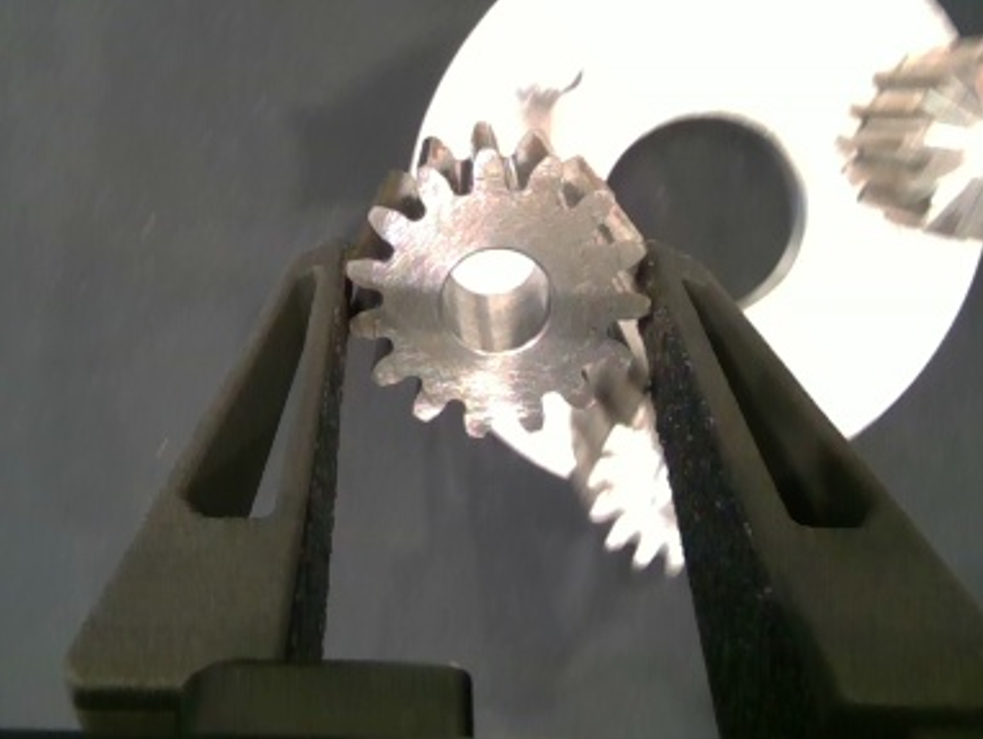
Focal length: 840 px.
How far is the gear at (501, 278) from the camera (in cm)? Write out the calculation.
Real span: about 4.0 cm
Endpoints: (388, 384), (602, 184)
Span in the image = sqrt((602 - 388)^2 + (384 - 184)^2) = 293 px
Depth = focal length * real span / span in the image = 840 * 4.0 / 293 = 11.5 cm
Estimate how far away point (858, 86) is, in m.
0.188
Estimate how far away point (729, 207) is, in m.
0.200
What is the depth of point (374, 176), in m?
0.196
